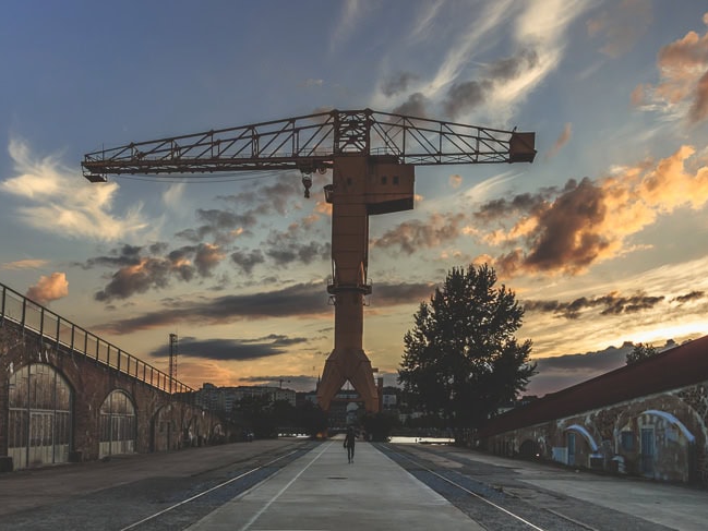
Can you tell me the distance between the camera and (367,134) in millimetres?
71947

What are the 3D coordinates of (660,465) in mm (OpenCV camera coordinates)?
(11357, 7395, 30412)

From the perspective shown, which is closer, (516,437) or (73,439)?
(73,439)

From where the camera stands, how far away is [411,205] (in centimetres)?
7254

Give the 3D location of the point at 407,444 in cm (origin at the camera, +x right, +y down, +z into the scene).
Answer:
(492, 1646, 7535)

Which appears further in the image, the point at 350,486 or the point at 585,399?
the point at 585,399

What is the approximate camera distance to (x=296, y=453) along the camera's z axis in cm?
5154

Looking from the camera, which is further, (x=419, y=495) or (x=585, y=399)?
(x=585, y=399)

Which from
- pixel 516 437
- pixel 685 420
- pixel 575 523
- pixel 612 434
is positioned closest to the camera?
pixel 575 523

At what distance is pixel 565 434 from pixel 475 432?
90.1 ft

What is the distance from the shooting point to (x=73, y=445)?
136 feet

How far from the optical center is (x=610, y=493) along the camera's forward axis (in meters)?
25.4

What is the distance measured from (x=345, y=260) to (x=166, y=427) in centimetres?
1991

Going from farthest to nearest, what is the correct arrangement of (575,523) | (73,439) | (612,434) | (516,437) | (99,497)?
1. (516,437)
2. (73,439)
3. (612,434)
4. (99,497)
5. (575,523)

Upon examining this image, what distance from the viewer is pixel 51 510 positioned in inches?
762

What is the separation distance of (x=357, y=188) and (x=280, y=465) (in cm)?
3633

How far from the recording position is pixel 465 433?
243 ft

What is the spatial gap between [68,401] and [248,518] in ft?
88.4

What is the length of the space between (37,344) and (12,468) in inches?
234

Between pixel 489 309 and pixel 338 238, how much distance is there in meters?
14.9

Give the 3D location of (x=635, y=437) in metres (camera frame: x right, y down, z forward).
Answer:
(11.22, 6.87, 32.71)

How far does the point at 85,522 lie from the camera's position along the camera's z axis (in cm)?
1710

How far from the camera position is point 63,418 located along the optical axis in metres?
40.5
